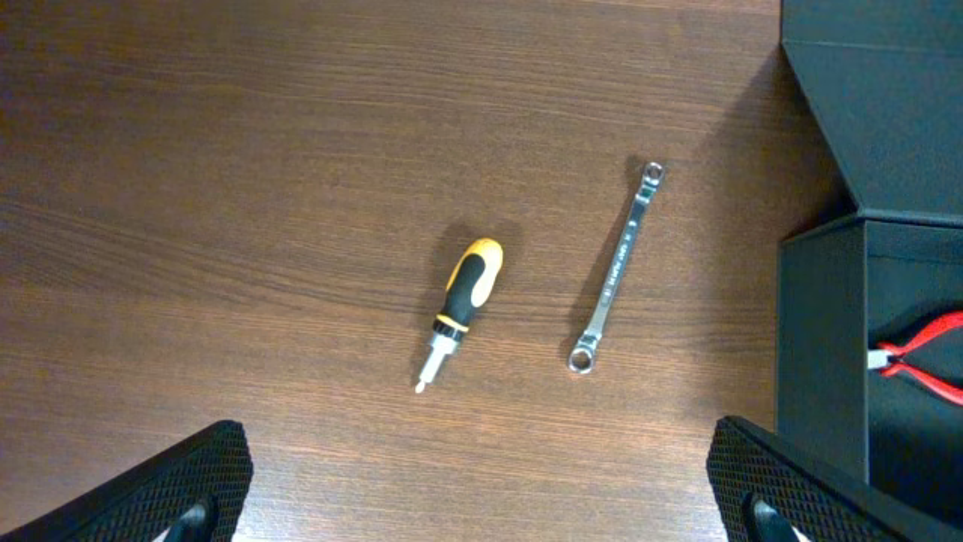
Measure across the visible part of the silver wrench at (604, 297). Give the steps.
Real span ≈ 16.8 cm
Opposite edges: (577, 372), (654, 163)
Apparent span = sqrt((654 - 577)^2 + (372 - 163)^2) = 223 px
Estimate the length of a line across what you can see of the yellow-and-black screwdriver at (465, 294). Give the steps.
Real span ≈ 12.1 cm
Opposite edges: (417, 392), (493, 239)
Apparent span = sqrt((493 - 417)^2 + (392 - 239)^2) = 171 px
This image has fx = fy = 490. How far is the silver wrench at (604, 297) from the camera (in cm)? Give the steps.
Distance from the camera = focal length * real span / apparent span = 490 * 16.8 / 223 = 36.9 cm
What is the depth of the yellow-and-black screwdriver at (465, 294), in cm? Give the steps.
Distance from the camera = focal length * real span / apparent span = 490 * 12.1 / 171 = 34.7 cm
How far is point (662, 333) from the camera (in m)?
0.359
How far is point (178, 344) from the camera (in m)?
0.366
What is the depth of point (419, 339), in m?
0.362
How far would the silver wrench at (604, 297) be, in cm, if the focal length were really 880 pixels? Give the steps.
Distance from the camera = focal length * real span / apparent span = 880 * 16.8 / 223 = 66.3 cm
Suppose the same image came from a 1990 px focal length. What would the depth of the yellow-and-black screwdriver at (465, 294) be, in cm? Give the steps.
Distance from the camera = focal length * real span / apparent span = 1990 * 12.1 / 171 = 140.8 cm
